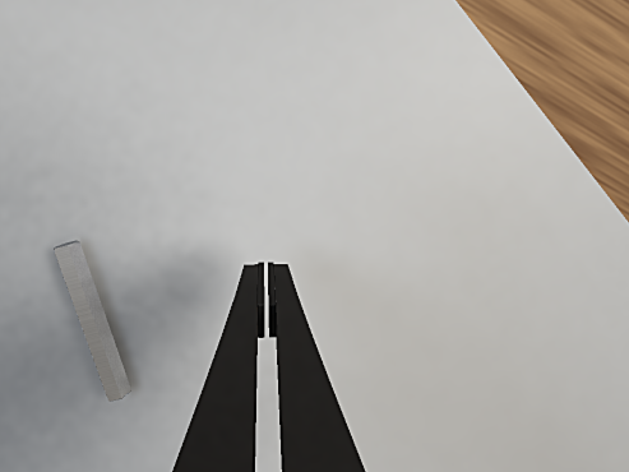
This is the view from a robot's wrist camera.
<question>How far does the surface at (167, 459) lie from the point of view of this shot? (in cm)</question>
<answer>13.2 cm</answer>
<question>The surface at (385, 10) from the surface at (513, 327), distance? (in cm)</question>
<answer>9.6 cm</answer>
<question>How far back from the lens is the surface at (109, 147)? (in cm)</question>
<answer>10.9 cm</answer>
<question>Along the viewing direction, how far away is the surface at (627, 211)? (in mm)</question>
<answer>130 mm</answer>
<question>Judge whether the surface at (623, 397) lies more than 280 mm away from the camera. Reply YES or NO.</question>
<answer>NO</answer>
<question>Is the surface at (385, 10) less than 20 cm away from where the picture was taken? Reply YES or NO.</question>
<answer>YES</answer>
